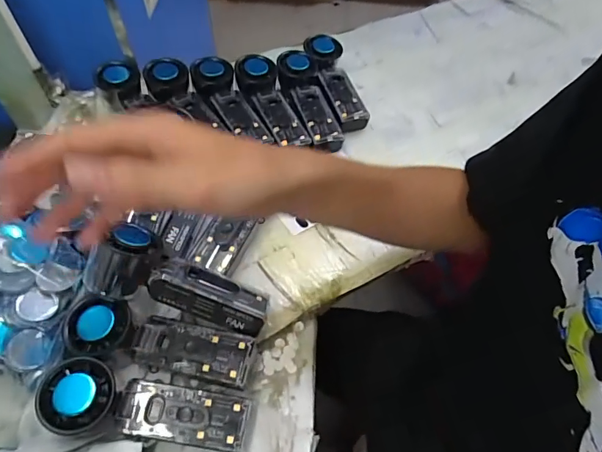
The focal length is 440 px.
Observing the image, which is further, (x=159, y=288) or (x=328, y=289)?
(x=328, y=289)

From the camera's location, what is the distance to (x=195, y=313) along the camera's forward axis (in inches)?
15.20

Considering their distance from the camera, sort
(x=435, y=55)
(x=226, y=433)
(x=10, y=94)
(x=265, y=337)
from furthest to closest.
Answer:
1. (x=435, y=55)
2. (x=10, y=94)
3. (x=265, y=337)
4. (x=226, y=433)

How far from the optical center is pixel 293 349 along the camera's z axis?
42.7 centimetres

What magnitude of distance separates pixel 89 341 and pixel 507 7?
864mm

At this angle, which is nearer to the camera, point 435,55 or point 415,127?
point 415,127

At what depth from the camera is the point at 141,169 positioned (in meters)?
0.217

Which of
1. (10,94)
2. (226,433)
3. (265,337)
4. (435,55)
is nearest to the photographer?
(226,433)

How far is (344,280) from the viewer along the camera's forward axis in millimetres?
463

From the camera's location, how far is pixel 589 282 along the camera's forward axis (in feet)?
0.914

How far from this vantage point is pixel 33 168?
226 millimetres

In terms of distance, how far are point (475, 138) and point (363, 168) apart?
33.7cm

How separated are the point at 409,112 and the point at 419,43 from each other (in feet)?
0.627

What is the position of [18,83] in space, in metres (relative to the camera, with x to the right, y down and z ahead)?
(-0.386, -0.194, 0.597)

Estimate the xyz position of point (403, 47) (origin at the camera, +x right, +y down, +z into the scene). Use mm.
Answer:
(172, -298, 733)

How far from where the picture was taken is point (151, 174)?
0.715 ft

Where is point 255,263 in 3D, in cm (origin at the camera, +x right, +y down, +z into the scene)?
(-4.8, 4.0, 46.3)

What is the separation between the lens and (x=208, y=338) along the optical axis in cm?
38.6

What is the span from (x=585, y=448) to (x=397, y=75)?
558 millimetres

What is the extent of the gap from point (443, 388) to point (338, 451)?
16.2 centimetres

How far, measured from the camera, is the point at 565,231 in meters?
0.309

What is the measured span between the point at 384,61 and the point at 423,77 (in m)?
0.074

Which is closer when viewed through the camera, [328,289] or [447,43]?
[328,289]
